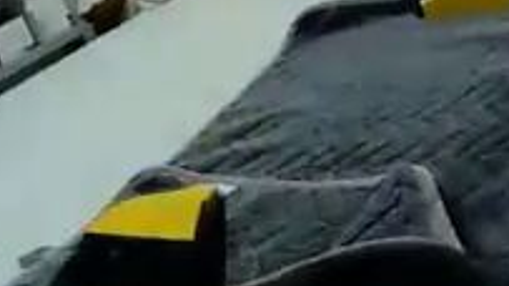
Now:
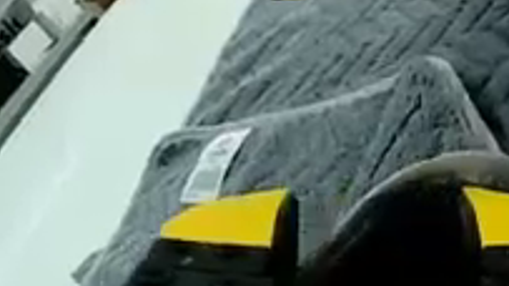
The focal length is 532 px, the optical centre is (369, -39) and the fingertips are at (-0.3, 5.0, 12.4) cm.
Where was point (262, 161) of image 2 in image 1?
[241, 216]
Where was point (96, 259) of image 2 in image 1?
[46, 253]
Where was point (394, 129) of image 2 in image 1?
[372, 218]
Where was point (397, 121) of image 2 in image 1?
[376, 212]
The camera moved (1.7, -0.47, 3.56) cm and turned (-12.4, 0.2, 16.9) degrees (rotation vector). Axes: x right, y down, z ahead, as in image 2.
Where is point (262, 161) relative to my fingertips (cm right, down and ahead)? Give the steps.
Match in image 1: (241, 216)
Lens distortion: too large to triangulate
Depth by eye ≈ 23.5 cm
Right of the camera ≈ -5.1 cm
Down from the camera ≈ 9.4 cm
Offset = (right, down, depth) - fingertips = (-5.1, 9.4, 23.5) - (-0.3, 5.0, 12.4) = (-4.8, 4.4, 11.1) cm
Would closing now pinch that exact spot? no
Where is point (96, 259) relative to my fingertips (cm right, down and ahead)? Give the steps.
Match in image 1: (46, 253)
Lens distortion: too large to triangulate
Depth by eye ≈ 25.5 cm
Right of the camera ≈ -16.6 cm
Down from the camera ≈ 18.1 cm
Offset = (right, down, depth) - fingertips = (-16.6, 18.1, 25.5) - (-0.3, 5.0, 12.4) = (-16.3, 13.1, 13.1) cm
Would closing now pinch that exact spot? no
